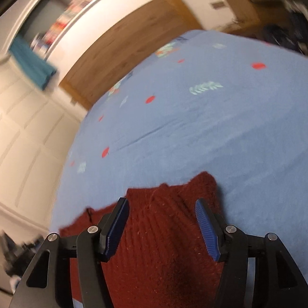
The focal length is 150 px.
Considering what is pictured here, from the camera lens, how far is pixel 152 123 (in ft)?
1.33

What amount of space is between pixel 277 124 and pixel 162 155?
233 mm

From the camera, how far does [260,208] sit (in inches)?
5.30

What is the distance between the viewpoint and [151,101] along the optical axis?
1.664 feet

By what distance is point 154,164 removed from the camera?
30.6 centimetres

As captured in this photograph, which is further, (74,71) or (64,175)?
(74,71)

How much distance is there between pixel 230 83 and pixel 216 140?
0.19 meters

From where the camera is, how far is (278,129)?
0.17 m

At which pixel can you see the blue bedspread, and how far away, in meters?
[237, 141], 0.209 meters

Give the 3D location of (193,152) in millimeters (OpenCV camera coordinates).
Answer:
(72, -4, 258)

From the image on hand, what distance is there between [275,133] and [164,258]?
242 millimetres

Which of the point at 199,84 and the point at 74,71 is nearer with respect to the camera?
the point at 199,84

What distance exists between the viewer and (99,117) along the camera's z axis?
88.2 cm

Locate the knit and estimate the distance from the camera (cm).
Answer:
(161,232), 17.5 cm

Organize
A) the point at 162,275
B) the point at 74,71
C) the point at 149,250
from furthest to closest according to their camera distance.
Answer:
the point at 74,71 → the point at 149,250 → the point at 162,275

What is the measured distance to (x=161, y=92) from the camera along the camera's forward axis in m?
0.50

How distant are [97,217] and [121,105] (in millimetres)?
589

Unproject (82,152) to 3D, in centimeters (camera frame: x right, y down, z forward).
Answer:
(-38.2, -1.2, 72.1)

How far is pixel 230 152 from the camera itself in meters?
0.21
